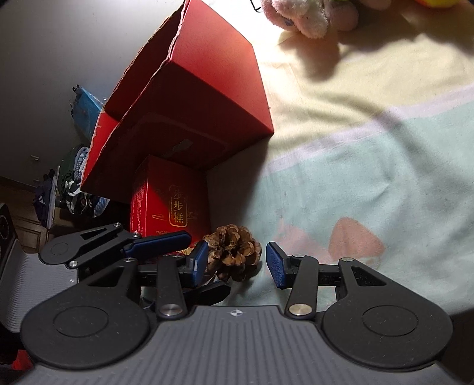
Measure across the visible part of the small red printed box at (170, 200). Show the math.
Physical span: about 9.0 cm
Endpoints: (132, 193), (209, 208)
Span in pixels = sqrt((209 - 132)^2 + (208 - 193)^2) = 78 px
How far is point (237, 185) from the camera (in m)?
0.237
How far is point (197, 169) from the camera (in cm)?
27.5
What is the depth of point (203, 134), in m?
0.212
